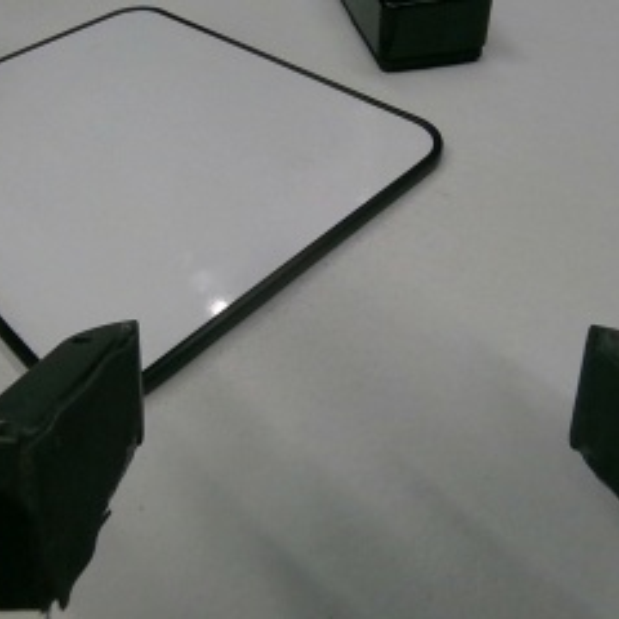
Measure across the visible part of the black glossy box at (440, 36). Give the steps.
Physical span ≈ 5.3 cm
Edges: (364, 36), (486, 36)
Span in the image = 486 - 364 = 122 px
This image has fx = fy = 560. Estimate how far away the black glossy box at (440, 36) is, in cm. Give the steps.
Depth = focal length × physical span / span in the image = 560 × 5.3 / 122 = 24.3 cm
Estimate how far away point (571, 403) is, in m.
0.140
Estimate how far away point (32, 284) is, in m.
0.172
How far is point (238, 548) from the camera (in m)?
0.121
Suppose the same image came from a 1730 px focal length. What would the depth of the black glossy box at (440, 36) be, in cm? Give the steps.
Depth = focal length × physical span / span in the image = 1730 × 5.3 / 122 = 75.2 cm
